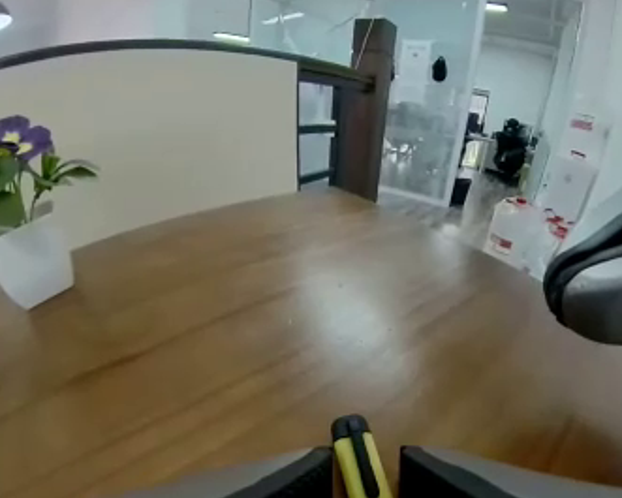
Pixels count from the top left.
Order the spot at pixel <395, 420> and the spot at pixel <179, 389> by distance to the camera: which is closest?
Answer:
the spot at pixel <395, 420>
Let me know whether the spot at pixel <365, 357> is farther from the camera than 59 mm.
Answer:
yes
distance camera the spot at pixel <404, 91>
(in mm)
Answer:
~2866 mm
The spot at pixel <265, 81> vs the spot at pixel <559, 307>: how much deeper into the scene is the first (mm)?
Answer:
~640 mm
The spot at pixel <581, 249> and the spot at pixel <365, 357>: distance (mm)?
Answer:
~117 mm
For this image, determine the depth of the spot at pixel <581, 249>. (in mm)
Answer:
~69 mm
What is the direct line distance between the spot at pixel <559, 307> and the spot at pixel <404, 91> (mm)?
Answer:
~3419 mm
